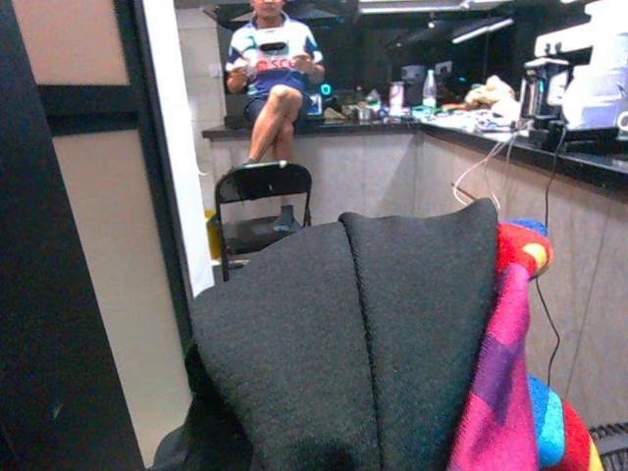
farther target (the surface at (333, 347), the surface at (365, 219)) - The surface at (365, 219).
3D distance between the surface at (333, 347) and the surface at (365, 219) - 3.4 cm.
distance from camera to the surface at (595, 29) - 126.3 cm.
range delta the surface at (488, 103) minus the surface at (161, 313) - 95.9 cm.
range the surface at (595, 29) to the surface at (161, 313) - 152.8 cm.
